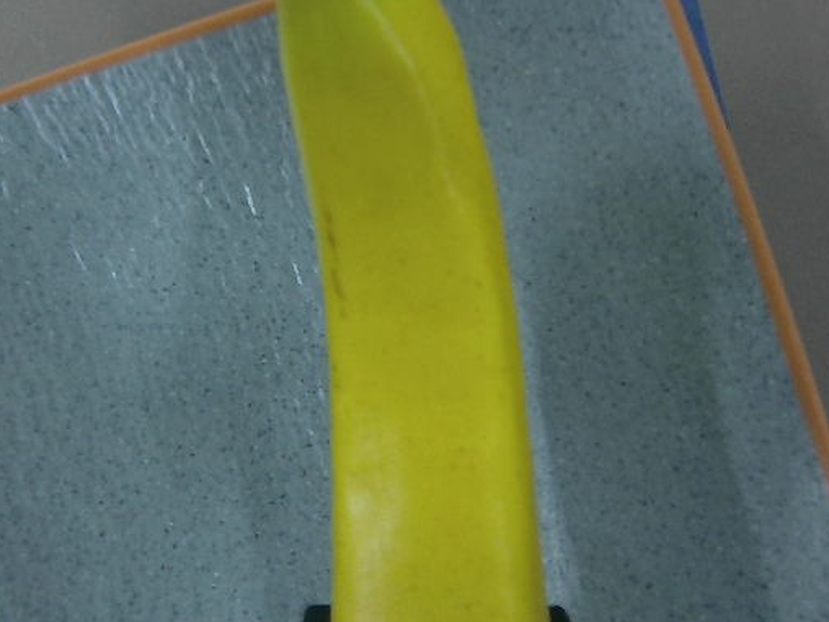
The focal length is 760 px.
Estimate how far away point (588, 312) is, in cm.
19.1
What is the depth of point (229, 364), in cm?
19.7
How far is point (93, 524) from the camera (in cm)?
19.9
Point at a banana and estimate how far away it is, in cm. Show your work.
Position in the image: (438, 547)
Edge pixels: (319, 242), (500, 213)
Apparent size = √((500 − 319)² + (242 − 213)²) = 183 px
True size ≈ 3.5 cm
Depth = focal length × true size / apparent size = 760 × 3.5 / 183 = 14.5 cm
